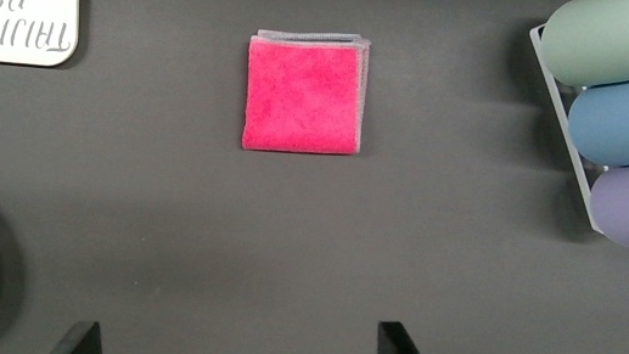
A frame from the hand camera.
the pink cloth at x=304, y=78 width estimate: 12 cm
